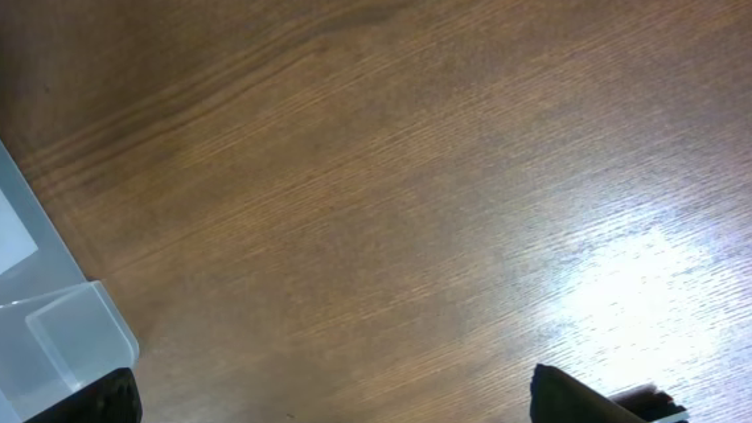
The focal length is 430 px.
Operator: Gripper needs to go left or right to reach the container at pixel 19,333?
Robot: Left.
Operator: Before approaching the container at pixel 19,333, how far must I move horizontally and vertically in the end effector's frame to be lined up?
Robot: Left by 249 mm, down by 144 mm.
